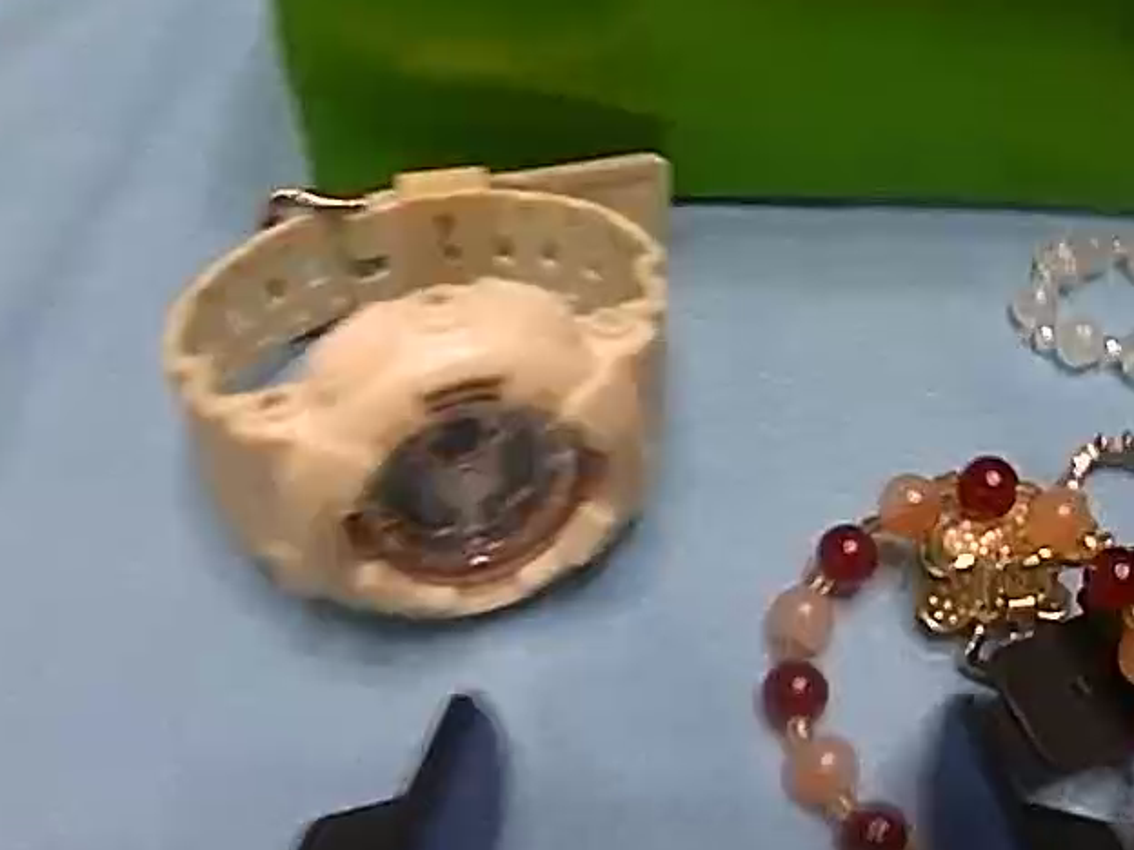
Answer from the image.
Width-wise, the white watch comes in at 5.4 centimeters.
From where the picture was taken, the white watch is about 12.1 centimeters away.
